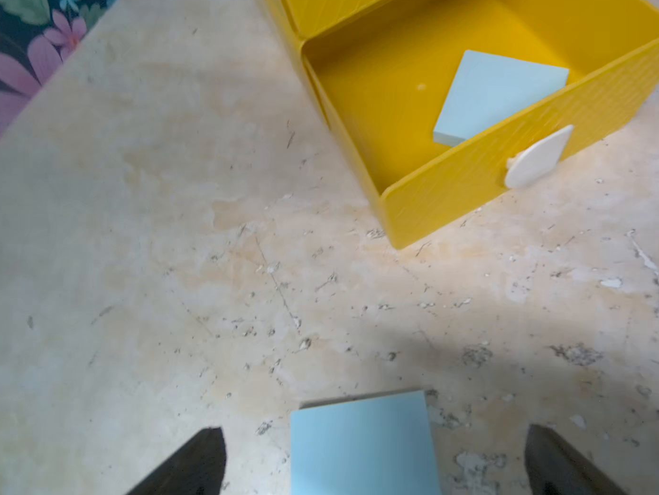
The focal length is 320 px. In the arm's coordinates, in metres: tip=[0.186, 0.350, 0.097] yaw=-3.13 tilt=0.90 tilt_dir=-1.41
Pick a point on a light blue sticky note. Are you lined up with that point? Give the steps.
Light blue sticky note: pixel (366, 483)
Spot straight below the gripper: (395, 434)
Offset right in the image ≈ -0.016 m
Offset up in the image ≈ -0.021 m
Image right, in the arm's axes = (cos(yaw), sin(yaw)) = (cos(-3.13), sin(-3.13)) = (-1.000, -0.012)
Image up, in the arm's axes = (-sin(yaw), cos(yaw)) = (0.012, -1.000)
Move = offset right · image right + offset up · image up = -0.016 · (-1.000, -0.012) + (-0.021) · (0.012, -1.000) = (0.016, 0.021) m
Target = tip + move = (0.186, 0.350) + (0.016, 0.021) = (0.202, 0.371) m
Length of the move = √(0.016² + 0.021²) = 0.026 m
Lined up (within 0.02 m)? 0.026 ≥ 0.02, so no
